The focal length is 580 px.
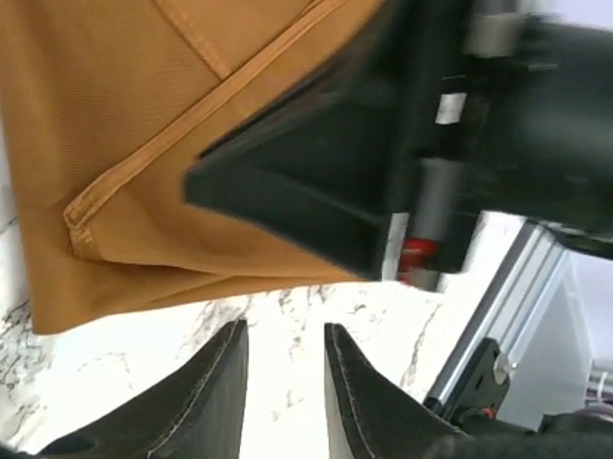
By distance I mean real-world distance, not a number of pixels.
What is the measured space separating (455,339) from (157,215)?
0.312m

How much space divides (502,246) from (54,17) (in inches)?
17.06

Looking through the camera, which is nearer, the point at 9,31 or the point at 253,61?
the point at 9,31

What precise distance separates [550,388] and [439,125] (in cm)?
58.2

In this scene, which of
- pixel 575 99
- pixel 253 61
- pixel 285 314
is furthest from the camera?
pixel 285 314

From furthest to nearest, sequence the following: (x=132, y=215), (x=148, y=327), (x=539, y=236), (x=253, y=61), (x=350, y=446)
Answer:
1. (x=539, y=236)
2. (x=253, y=61)
3. (x=148, y=327)
4. (x=132, y=215)
5. (x=350, y=446)

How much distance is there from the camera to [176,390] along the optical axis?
9.6 centimetres

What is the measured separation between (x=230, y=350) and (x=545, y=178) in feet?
0.312

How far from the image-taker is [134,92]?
0.833ft

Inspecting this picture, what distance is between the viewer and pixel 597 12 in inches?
19.08

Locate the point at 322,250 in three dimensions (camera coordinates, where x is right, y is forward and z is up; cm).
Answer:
(0.5, 19.7, -0.7)

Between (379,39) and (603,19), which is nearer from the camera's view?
(379,39)

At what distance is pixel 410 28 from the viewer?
0.149m

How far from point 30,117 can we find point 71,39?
0.129 ft

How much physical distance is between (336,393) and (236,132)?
12.9cm

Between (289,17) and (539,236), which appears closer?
(289,17)

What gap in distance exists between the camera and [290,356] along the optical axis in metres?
0.339

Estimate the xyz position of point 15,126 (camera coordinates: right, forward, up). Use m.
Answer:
(-0.105, 0.210, 0.037)

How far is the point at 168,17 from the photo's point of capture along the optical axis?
0.865 ft

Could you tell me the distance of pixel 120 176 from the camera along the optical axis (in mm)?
243

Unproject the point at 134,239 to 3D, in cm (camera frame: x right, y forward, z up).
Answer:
(-7.2, 24.2, -0.4)

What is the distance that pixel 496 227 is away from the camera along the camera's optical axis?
0.529m

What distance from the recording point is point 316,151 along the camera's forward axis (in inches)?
7.09
